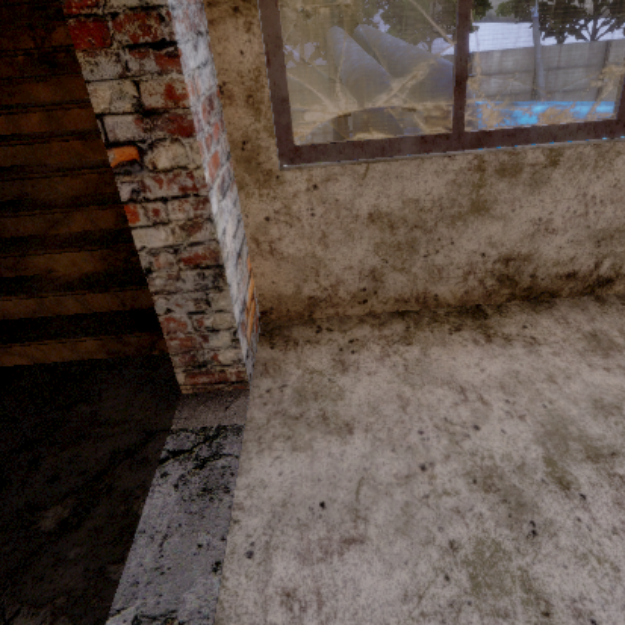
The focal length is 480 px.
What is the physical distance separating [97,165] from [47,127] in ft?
1.86

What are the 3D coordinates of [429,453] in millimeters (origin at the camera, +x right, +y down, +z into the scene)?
(426, 504, 1776)

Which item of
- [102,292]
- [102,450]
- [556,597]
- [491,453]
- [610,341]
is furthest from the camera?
[102,292]

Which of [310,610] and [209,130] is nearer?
[310,610]

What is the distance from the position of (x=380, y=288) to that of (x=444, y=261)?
0.34m

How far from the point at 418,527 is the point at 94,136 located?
2.63 m

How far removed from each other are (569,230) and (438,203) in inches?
26.6

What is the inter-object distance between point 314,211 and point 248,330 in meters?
0.63

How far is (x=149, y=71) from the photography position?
1.44 m

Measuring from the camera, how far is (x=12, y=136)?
9.52 feet

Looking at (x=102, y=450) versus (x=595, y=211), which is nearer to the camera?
(x=102, y=450)

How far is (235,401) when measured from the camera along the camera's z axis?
2084mm

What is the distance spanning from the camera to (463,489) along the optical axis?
5.38 ft

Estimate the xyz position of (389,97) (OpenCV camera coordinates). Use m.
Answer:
(0.87, -2.42, 5.26)

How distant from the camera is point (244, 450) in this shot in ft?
6.17

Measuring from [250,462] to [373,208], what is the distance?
1219mm

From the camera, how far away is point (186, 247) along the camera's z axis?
1766mm

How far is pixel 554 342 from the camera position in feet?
7.23

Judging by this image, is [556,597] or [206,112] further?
[206,112]

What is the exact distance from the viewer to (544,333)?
2267 mm

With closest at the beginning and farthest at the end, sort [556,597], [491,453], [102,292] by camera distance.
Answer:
[556,597]
[491,453]
[102,292]

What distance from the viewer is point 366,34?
11494 millimetres

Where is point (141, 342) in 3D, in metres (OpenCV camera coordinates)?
(-0.82, 0.14, 2.38)
